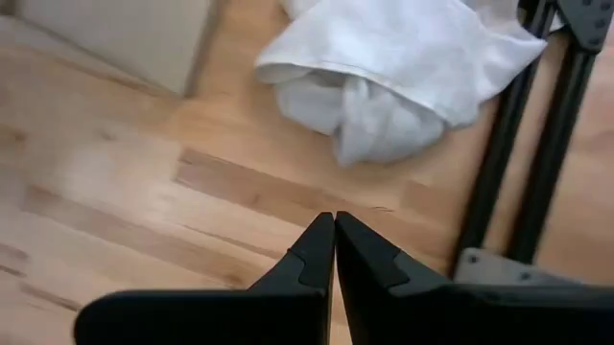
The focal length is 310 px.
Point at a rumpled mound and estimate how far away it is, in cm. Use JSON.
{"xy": [403, 66], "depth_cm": 27.5}
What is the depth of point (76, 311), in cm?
35.0
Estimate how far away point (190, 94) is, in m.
0.361
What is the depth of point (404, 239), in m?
0.346
